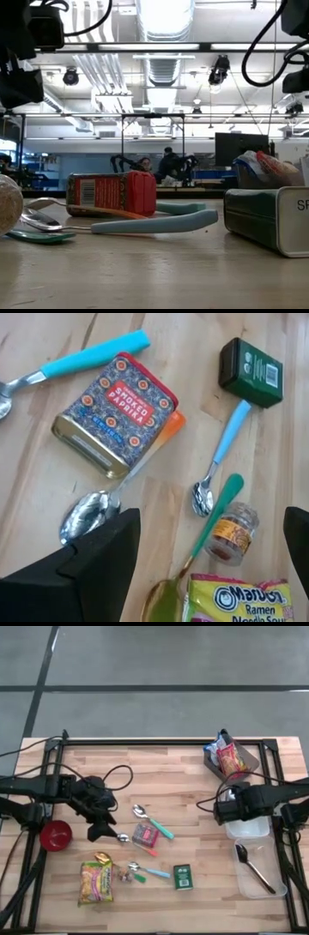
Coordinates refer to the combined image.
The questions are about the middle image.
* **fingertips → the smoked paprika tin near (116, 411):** 138 mm
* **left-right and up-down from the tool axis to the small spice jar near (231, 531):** 29 mm to the right; 88 mm down
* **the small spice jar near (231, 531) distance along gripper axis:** 129 mm
